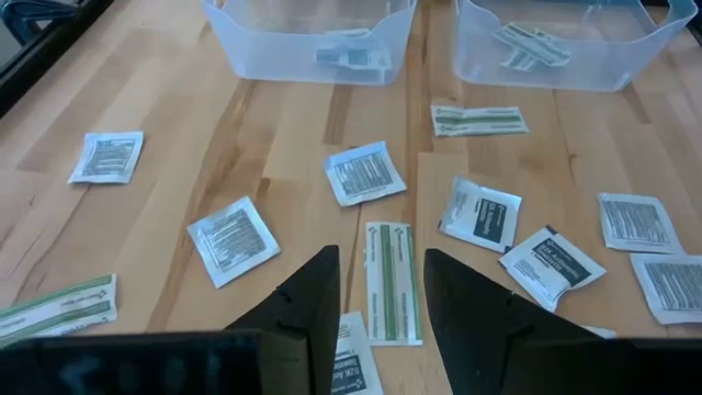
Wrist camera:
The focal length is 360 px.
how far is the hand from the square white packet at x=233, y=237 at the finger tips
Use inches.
around 7.4 inches
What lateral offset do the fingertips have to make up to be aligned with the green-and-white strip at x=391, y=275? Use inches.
right: 0.6 inches
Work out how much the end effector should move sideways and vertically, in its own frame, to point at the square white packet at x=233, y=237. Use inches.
left: 4.0 inches and down: 2.4 inches
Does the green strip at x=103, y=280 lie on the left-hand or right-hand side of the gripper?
left
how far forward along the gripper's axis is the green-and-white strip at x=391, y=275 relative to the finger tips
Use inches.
around 4.8 inches
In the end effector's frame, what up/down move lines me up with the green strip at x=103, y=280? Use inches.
down: 3.3 inches
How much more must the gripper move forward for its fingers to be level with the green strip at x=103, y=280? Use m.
around 0.118 meters
